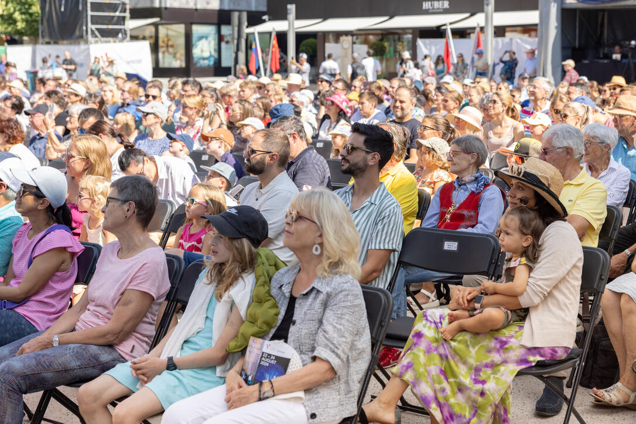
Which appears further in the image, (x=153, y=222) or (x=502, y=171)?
(x=153, y=222)

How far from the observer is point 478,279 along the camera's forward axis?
4.88 metres

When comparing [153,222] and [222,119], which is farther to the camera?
[222,119]

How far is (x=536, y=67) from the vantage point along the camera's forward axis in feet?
68.0

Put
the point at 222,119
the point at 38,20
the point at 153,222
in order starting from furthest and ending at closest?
1. the point at 38,20
2. the point at 222,119
3. the point at 153,222

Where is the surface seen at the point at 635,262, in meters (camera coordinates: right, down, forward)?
(1.76, 0.28, 4.08)

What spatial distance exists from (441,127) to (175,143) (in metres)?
2.69

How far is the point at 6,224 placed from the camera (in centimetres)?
442

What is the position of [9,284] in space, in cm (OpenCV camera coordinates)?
(-177, 42, 423)

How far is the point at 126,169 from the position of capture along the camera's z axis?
20.3 feet

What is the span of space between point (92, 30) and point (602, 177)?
85.7 ft

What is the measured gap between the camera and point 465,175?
5.13 meters

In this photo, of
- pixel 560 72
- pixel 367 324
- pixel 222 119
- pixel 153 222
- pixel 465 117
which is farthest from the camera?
pixel 560 72

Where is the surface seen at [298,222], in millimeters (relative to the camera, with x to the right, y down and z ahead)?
(-80, 43, 3098)

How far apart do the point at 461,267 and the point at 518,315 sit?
0.65m

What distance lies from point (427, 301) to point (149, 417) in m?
3.22

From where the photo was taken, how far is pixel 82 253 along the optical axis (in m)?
4.25

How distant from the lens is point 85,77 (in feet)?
78.8

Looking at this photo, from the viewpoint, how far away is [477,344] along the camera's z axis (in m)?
3.48

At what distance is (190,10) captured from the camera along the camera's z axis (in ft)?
114

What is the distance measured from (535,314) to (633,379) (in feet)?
3.10

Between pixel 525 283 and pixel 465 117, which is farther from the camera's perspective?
pixel 465 117

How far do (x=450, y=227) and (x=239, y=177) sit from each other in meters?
2.65
